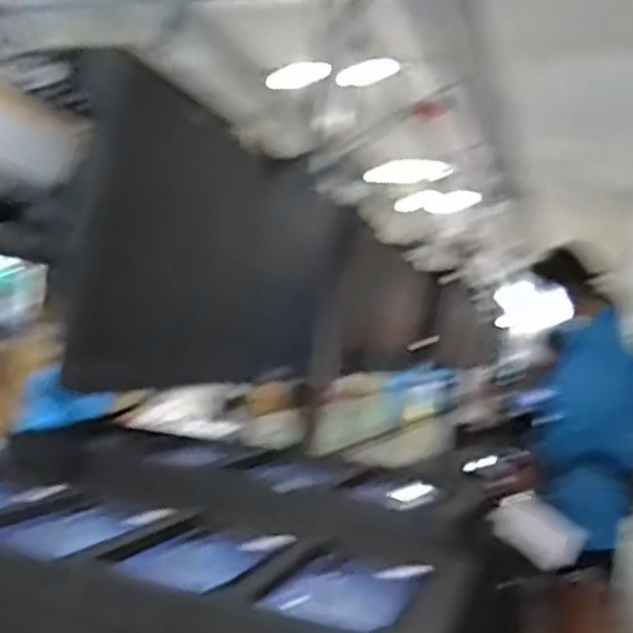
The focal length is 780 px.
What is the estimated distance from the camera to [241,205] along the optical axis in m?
1.10

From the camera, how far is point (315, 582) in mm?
565

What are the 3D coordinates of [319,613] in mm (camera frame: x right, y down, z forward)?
(2, 200, 516)

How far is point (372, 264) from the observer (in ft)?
6.12

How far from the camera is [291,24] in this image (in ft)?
4.57

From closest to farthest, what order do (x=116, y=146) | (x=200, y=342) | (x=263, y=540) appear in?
1. (x=263, y=540)
2. (x=116, y=146)
3. (x=200, y=342)

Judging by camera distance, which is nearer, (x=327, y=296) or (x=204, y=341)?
(x=204, y=341)

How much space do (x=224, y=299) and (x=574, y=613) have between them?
1879mm

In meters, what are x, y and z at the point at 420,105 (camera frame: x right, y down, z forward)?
(0.252, -0.510, 1.936)

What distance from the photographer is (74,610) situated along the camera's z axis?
0.47m

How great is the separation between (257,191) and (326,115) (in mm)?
378

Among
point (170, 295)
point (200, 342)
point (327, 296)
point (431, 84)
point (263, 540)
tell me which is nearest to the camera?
point (263, 540)

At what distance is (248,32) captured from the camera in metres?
1.38

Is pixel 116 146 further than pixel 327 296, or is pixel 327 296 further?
pixel 327 296

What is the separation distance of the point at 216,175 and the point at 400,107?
98.8 cm

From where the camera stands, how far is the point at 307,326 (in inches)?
54.53

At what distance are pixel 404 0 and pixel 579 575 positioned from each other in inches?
71.18

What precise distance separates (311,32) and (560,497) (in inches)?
62.84

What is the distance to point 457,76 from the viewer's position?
1968 millimetres

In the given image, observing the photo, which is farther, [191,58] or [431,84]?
[431,84]

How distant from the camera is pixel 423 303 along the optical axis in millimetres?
2262

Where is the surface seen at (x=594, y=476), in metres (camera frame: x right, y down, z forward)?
(0.830, 0.478, 2.354)

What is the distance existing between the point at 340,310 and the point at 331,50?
468 mm
